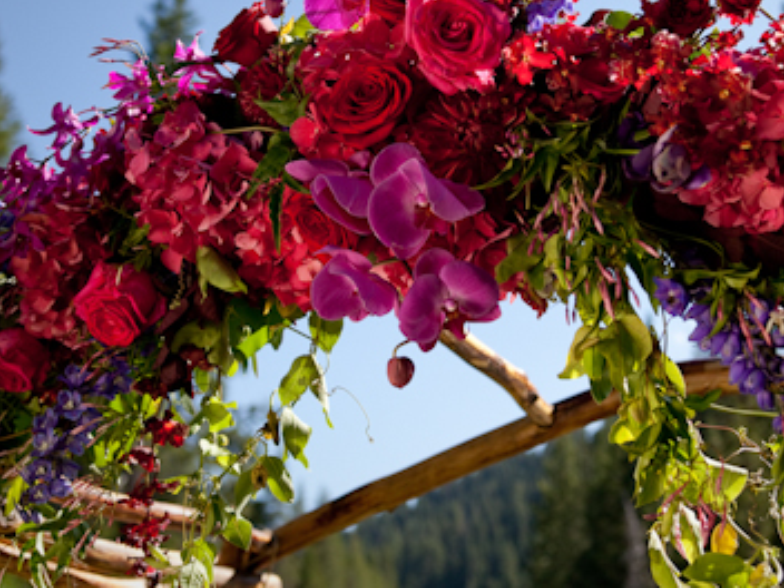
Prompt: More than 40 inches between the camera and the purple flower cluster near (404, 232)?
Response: no

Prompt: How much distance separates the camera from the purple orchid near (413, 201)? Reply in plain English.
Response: 29.3 inches, roughly.

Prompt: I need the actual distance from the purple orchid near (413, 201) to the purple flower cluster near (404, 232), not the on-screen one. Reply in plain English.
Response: I'd say 0.9 inches.

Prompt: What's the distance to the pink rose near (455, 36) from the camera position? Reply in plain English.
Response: Approximately 29.1 inches.

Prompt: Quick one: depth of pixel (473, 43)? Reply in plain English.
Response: About 29.0 inches from the camera.

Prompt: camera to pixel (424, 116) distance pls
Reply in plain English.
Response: The depth is 31.1 inches.

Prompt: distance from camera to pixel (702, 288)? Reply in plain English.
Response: Estimated at 29.4 inches.

